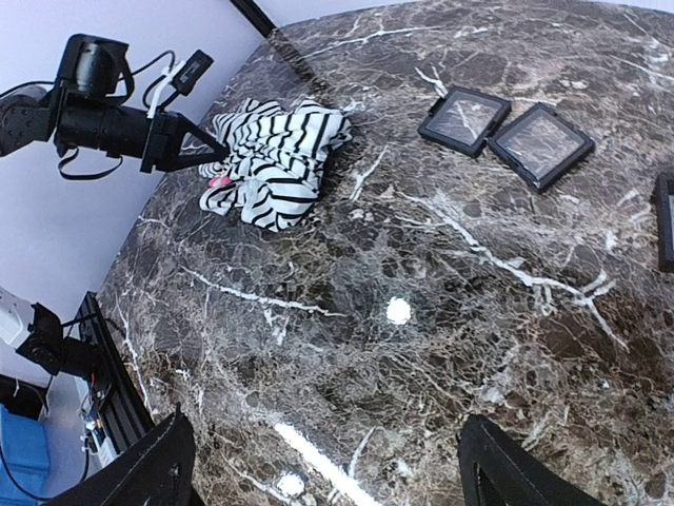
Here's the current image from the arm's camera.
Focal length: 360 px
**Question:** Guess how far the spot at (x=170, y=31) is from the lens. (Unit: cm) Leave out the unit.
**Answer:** 60.2

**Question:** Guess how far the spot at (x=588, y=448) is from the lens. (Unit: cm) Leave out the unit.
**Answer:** 15.9

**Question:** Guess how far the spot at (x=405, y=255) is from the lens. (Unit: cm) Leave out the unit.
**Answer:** 29.3

